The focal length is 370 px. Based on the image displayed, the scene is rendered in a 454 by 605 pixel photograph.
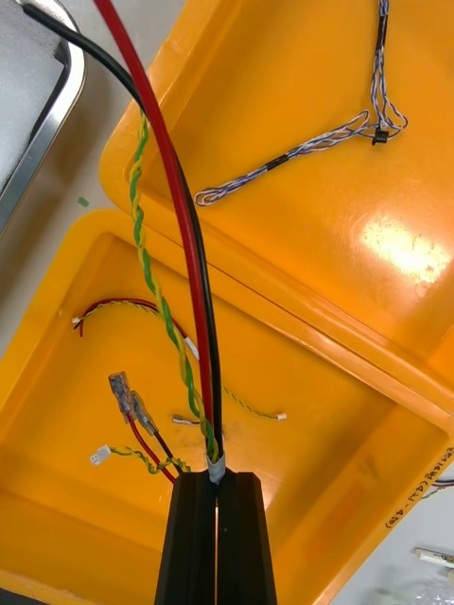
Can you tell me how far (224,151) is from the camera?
0.28 meters

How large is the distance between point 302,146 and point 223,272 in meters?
0.12

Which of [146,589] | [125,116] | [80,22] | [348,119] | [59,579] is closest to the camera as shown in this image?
[125,116]

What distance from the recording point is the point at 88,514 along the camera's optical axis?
35.7 centimetres

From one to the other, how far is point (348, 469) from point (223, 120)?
0.34 m

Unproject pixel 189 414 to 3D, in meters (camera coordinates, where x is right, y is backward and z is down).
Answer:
(-0.026, -0.337, 0.101)

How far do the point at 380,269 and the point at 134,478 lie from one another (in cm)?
29.4

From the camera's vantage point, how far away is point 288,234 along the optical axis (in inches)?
11.96

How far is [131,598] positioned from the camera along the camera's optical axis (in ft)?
1.07

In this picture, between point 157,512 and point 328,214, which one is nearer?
point 328,214

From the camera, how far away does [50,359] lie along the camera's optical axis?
31.1 centimetres

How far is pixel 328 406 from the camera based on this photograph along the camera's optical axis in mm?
350

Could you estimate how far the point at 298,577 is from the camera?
13.92 inches

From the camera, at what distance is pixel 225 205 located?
0.961 feet

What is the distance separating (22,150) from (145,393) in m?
0.21

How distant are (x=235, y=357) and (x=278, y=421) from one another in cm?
7.8

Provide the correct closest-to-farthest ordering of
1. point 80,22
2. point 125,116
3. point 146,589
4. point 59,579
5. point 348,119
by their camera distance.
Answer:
point 125,116 → point 80,22 → point 348,119 → point 59,579 → point 146,589

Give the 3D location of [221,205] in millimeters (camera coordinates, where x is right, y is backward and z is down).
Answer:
(2, -292, -76)

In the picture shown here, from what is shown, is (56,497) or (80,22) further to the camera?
(56,497)

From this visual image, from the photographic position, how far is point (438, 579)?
43.5cm

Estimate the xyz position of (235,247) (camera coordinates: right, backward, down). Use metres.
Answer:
(0.012, -0.272, -0.040)

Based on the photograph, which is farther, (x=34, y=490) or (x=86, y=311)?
(x=34, y=490)

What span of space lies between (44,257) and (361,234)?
25.7cm
